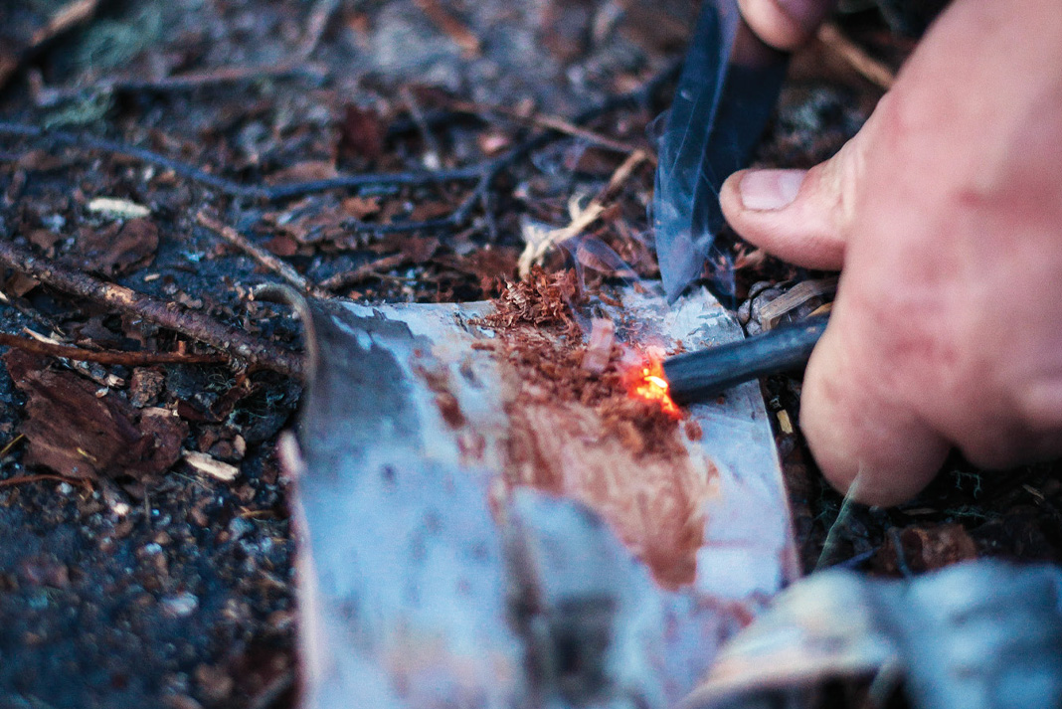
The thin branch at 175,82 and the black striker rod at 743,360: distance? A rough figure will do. 19 cm
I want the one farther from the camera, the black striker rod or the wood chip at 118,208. the wood chip
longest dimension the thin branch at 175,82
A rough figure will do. 8 cm
